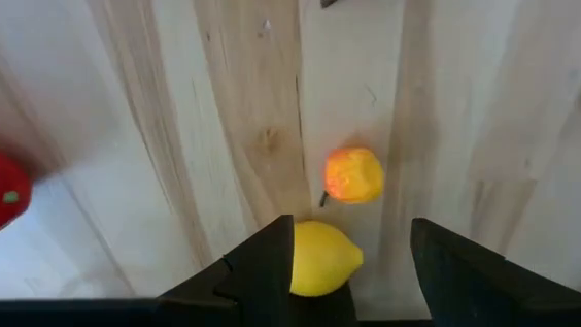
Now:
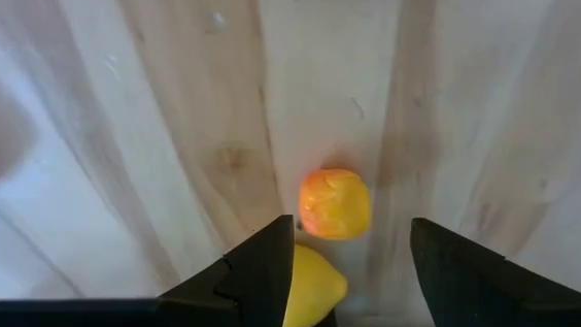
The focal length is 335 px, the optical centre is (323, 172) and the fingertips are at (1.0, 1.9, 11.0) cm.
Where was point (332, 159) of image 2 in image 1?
[351, 140]
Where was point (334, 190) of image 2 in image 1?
[355, 161]
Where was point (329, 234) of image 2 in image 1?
[350, 198]
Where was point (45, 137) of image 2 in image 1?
[122, 122]
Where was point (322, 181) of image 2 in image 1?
[344, 155]
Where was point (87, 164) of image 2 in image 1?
[150, 146]
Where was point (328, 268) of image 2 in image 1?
[344, 240]
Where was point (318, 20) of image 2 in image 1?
[343, 25]
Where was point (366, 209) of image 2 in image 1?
[379, 181]
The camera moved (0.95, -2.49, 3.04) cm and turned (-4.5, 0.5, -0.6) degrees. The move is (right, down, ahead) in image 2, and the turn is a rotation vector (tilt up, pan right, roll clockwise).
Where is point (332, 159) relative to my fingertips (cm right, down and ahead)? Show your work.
In image 1: (351, 140)
Lens distortion: small
Corrected for the turn = (351, 140) rotated by (4.5, -0.5, 0.6) degrees = (349, 114)
Disparity in y = 114 − 159 = -45 px
Pixels from centre = 114 − 172 = -58 px
Depth = (focal length × move down − pixels from centre × move ahead) ÷ disparity = (335 × (-2.49) − (-58) × 3.04) ÷ (-45) = (-834.15 − (-176.32)) ÷ (-45) = -657.83 ÷ (-45) = 14.6 cm
Right of the camera = (x − centre x) × depth ÷ focal length = (332 − 323) × 14.6 ÷ 335 = 0.4 cm
Down from the camera = (y − centre y) × depth ÷ focal length = (159 − 172) × 14.6 ÷ 335 = -0.6 cm
From the fingertips = (right, down, depth) − fingertips = (0.4, -0.6, 14.6) − (1.0, 1.9, 11.0) = (-0.6, -2.5, 3.6) cm
If I closed now, would that point be between the fingertips? no
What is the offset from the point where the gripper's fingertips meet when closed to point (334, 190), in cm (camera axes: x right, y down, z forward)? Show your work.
In image 1: (355, 161)
Lens distortion: small
Corrected for the turn = (355, 161) rotated by (4.5, -0.5, 0.6) degrees = (352, 135)
Disparity in y = 135 − 190 = -55 px
Pixels from centre = 135 − 172 = -37 px
Depth = (focal length × move down − pixels from centre × move ahead) ÷ disparity = (335 × (-2.49) − (-37) × 3.04) ÷ (-55) = (-834.15 − (-112.48)) ÷ (-55) = -721.67 ÷ (-55) = 13.1 cm
Right of the camera = (x − centre x) × depth ÷ focal length = (334 − 323) × 13.1 ÷ 335 = 0.4 cm
Down from the camera = (y − centre y) × depth ÷ focal length = (190 − 172) × 13.1 ÷ 335 = 0.7 cm
From the fingertips = (right, down, depth) − fingertips = (0.4, 0.7, 13.1) − (1.0, 1.9, 11.0) = (-0.6, -1.2, 2.1) cm
If I closed now, would that point be between the fingertips? no
